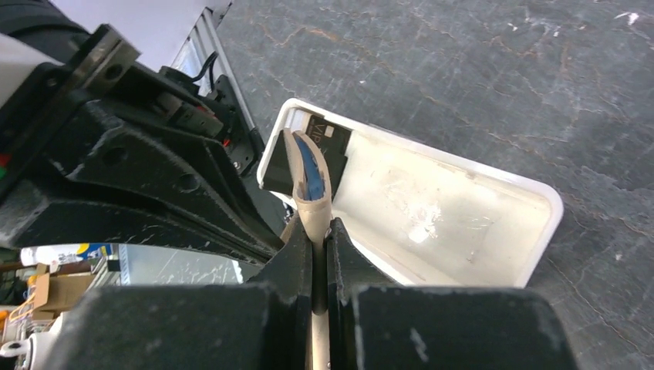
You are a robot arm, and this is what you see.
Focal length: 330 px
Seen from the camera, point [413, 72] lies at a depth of 0.328 meters.
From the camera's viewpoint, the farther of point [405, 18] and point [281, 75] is point [281, 75].
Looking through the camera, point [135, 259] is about 0.695 meters away.
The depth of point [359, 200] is 0.341 meters.
